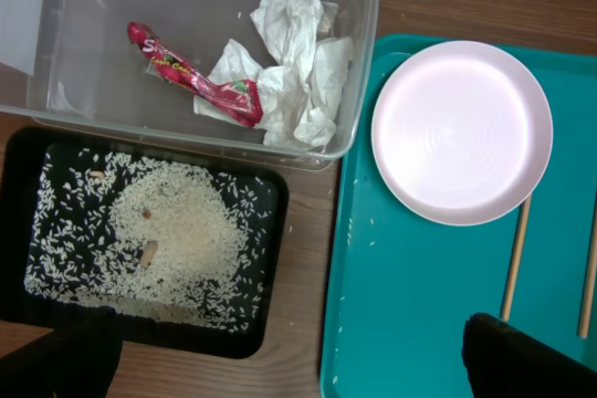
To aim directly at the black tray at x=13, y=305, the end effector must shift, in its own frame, down.
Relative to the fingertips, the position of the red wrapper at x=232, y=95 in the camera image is higher.
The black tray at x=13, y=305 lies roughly 0.408 meters from the fingertips.
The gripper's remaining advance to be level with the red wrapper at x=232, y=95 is 0.280 meters.
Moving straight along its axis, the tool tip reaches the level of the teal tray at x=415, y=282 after 0.237 meters.
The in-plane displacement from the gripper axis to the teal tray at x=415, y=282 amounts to 0.130 meters right and 0.177 meters down.
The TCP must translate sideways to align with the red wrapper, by 0.059 meters left.
